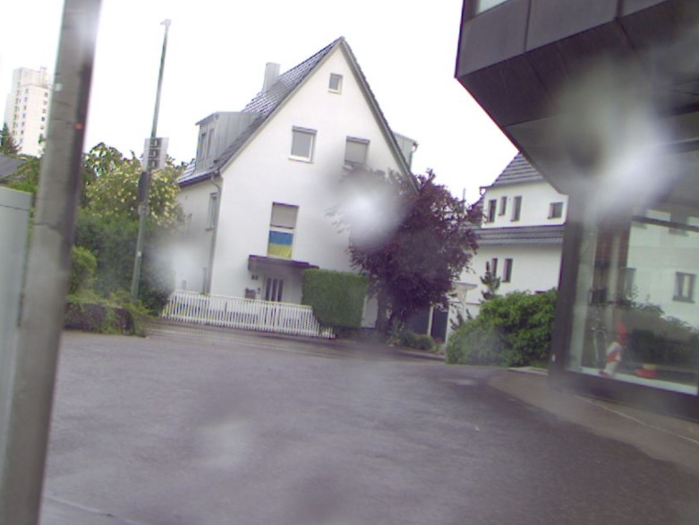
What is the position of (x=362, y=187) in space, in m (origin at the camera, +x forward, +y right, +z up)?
(35.14, 0.42, 2.82)

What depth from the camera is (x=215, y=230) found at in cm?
3338

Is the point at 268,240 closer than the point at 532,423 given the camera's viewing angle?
No

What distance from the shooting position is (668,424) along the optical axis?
887 centimetres

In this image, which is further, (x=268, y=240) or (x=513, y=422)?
(x=268, y=240)

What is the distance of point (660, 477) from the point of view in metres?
7.13

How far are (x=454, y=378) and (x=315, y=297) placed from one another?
20.9 meters

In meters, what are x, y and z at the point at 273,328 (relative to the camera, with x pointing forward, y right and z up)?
(30.88, -2.74, -2.23)

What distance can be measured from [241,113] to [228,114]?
0.50m

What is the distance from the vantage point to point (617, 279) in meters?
14.5

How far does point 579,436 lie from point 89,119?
20.7ft

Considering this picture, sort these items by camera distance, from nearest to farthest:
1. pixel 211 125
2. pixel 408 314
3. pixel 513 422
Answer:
pixel 513 422, pixel 408 314, pixel 211 125

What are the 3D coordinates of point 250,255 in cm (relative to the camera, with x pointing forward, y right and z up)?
(3352, -386, 25)

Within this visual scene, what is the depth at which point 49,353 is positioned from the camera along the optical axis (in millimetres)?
3244

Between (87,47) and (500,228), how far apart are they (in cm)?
4245

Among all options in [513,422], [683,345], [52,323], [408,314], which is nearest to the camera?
[52,323]

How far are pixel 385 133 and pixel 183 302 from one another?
1121 centimetres

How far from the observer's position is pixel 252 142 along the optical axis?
33546 mm

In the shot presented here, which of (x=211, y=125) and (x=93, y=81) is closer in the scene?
(x=93, y=81)

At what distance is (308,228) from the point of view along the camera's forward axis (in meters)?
34.5

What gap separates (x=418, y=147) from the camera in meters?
37.2

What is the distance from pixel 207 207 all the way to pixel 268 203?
292 cm

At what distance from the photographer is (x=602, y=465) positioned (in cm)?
728
